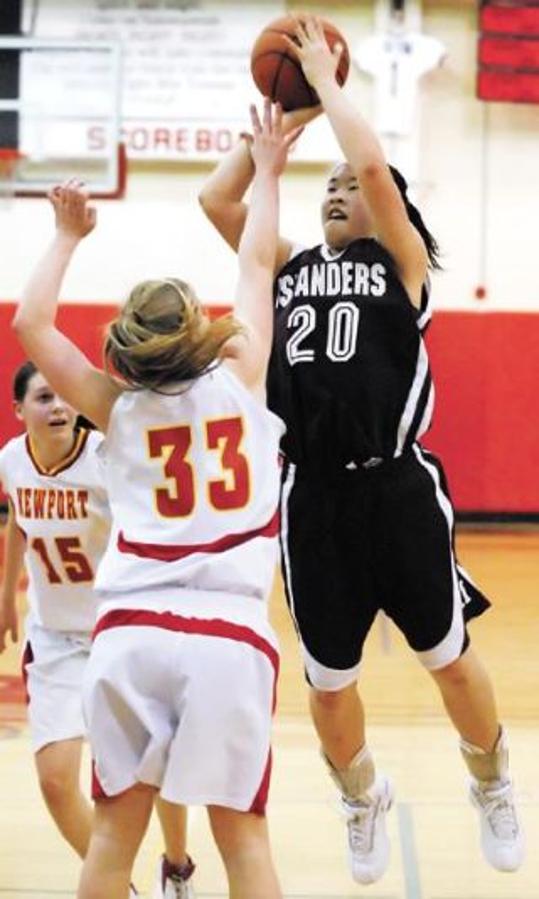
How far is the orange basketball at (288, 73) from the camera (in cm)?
657.1
